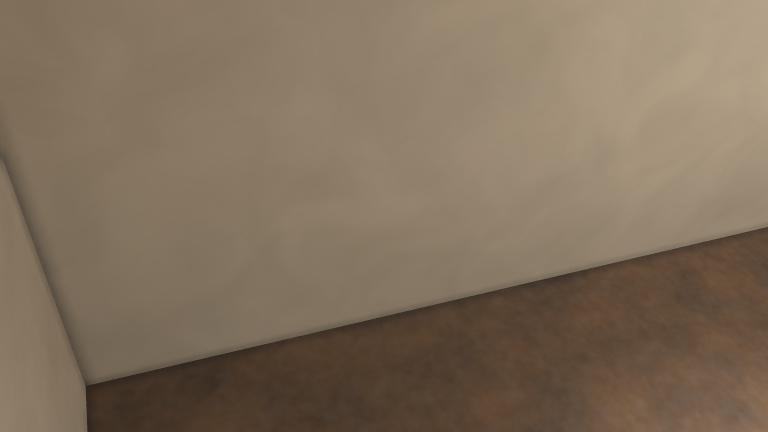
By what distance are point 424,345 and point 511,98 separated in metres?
0.906

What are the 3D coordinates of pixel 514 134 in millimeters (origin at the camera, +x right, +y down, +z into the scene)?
(391, -244, 1862)

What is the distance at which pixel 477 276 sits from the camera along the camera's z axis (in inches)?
89.97

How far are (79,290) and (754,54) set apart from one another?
217.4 centimetres

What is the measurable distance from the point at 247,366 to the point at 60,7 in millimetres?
1230

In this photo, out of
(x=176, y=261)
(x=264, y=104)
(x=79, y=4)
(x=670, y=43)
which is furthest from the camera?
(x=670, y=43)

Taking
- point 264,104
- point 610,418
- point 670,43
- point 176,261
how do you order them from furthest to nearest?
point 610,418 → point 670,43 → point 176,261 → point 264,104

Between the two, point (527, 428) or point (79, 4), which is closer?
point (79, 4)

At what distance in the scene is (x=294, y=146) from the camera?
1.595 m

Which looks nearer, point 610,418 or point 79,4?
point 79,4

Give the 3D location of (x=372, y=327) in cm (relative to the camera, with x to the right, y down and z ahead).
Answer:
(-4.1, 39.3, 219.3)

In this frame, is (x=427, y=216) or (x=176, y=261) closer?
(x=176, y=261)

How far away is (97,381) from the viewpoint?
1.909 meters

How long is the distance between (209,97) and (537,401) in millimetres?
1405

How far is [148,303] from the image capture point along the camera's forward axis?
69.74 inches

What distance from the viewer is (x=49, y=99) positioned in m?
1.288

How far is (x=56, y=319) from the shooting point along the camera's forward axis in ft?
5.332

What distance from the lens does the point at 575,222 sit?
2.286 meters

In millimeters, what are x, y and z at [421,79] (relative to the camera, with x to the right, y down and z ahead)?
(97, -352, 1602)

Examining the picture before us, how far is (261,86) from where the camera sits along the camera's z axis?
56.96 inches

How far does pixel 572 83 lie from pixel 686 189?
3.005ft

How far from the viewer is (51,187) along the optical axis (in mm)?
1421

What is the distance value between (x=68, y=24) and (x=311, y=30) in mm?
491
